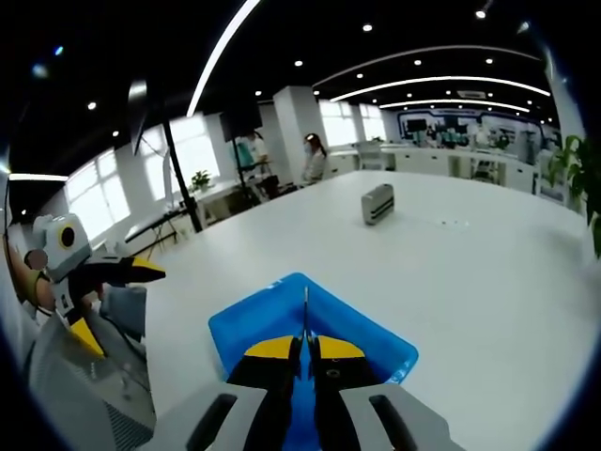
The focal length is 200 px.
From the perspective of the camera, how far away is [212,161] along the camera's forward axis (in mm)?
3845

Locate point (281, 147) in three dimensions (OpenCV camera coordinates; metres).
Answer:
(-0.541, -2.343, 4.533)

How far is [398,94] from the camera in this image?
425.9cm

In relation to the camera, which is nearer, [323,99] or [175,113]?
[175,113]

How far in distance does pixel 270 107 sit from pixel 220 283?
17.035ft

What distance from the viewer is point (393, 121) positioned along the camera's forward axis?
553.9 cm

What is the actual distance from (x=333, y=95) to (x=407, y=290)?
5977 millimetres

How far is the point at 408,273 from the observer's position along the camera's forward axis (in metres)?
0.259

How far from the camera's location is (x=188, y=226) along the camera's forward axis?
0.594m

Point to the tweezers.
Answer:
(306, 304)

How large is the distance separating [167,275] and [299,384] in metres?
0.431

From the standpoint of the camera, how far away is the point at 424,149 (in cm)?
197.9

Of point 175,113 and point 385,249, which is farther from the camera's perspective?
point 175,113

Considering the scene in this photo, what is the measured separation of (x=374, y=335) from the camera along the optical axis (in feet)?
0.461

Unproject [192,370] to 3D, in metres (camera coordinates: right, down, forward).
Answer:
(-0.133, 0.157, 0.175)

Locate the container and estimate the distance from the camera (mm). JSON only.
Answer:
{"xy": [235, 328], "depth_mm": 199}

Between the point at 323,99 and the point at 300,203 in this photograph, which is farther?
the point at 323,99

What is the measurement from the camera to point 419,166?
213.2 cm

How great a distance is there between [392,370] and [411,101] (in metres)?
7.098
